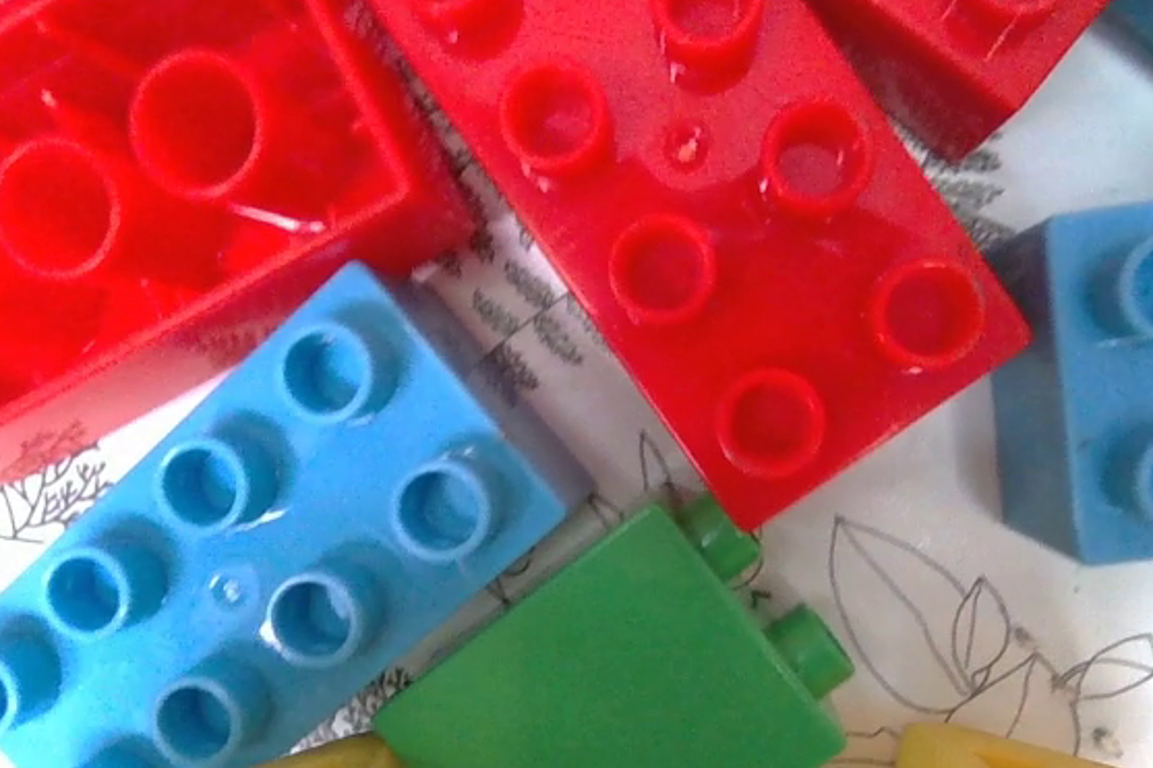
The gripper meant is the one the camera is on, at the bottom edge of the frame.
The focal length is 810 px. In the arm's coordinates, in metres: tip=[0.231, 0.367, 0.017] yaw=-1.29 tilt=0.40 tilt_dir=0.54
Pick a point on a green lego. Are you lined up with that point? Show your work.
Green lego: pixel (613, 733)
Spot straight below the gripper: (658, 764)
Error right in the image ≈ -0.003 m
Error up in the image ≈ 0.007 m
Image right, in the arm's axes = (cos(yaw), sin(yaw)) = (cos(-1.29), sin(-1.29)) = (0.277, -0.961)
Image up, in the arm's axes = (-sin(yaw), cos(yaw)) = (0.961, 0.277)
Move = error right × image right + error up × image up = -0.003 × (0.277, -0.961) + 0.007 × (0.961, 0.277) = (0.006, 0.005) m
Goal = tip + move = (0.231, 0.367) + (0.006, 0.005) = (0.237, 0.372) m
Distance to move = √(0.006² + 0.005²) = 0.008 m
Lined up (within 0.02 m)? 0.008 < 0.02, so yes
